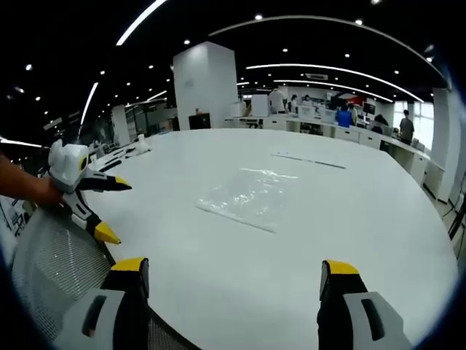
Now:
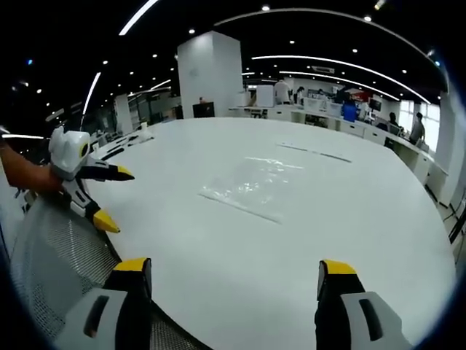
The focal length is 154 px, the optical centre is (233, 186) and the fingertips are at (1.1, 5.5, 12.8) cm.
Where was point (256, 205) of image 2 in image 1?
[252, 216]
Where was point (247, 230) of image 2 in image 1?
[244, 240]
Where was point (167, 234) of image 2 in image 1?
[164, 245]
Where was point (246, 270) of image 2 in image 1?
[243, 280]
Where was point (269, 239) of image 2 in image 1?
[265, 249]
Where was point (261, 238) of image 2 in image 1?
[257, 248]
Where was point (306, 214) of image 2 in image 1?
[301, 222]
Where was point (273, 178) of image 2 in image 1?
[268, 188]
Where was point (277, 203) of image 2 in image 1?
[273, 213]
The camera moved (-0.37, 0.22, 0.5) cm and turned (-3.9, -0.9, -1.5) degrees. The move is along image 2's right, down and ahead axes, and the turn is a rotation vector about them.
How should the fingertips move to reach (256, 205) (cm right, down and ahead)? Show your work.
Same point in image 1: (252, 216)
Lens distortion: small
Without the rotation = (252, 216) rotated by (3.9, 0.9, 1.5) degrees = (254, 206)
Disparity in x = 254 - 256 = -2 px, too small to triangulate
Depth by eye: about 27.3 cm
Right of the camera = (x - centre x) * depth / focal length = (256 - 233) * 27.3 / 154 = 4.1 cm
Down from the camera = (y - centre y) * depth / focal length = (205 - 186) * 27.3 / 154 = 3.4 cm
Offset = (right, down, depth) - fingertips = (4.1, 3.4, 27.3) - (1.1, 5.5, 12.8) = (3.0, -2.1, 14.5) cm
Between the fingers? no
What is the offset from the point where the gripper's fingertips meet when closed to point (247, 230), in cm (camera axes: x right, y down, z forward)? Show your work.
Same point in image 1: (244, 240)
Lens distortion: small
Without the rotation = (244, 240) rotated by (3.9, 0.9, 1.5) degrees = (245, 229)
Disparity in x = 245 - 247 = -2 px, too small to triangulate
Depth by eye: about 22.6 cm
Right of the camera: about 2.2 cm
Down from the camera: about 6.6 cm
Offset = (right, down, depth) - fingertips = (2.2, 6.6, 22.6) - (1.1, 5.5, 12.8) = (1.1, 1.1, 9.8) cm
Between the fingers? no
